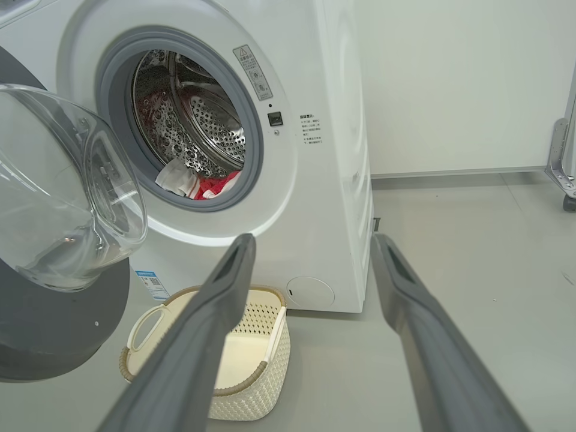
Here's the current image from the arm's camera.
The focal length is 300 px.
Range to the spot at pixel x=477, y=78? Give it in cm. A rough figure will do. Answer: about 78cm
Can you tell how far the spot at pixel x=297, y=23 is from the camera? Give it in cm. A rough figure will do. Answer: about 35cm
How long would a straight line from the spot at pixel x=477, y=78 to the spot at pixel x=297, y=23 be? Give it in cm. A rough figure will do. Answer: about 68cm
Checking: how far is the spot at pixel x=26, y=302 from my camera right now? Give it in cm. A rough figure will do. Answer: about 29cm
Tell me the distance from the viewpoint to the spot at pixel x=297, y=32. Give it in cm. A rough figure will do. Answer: about 35cm
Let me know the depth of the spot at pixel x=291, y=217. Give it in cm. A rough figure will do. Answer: about 52cm
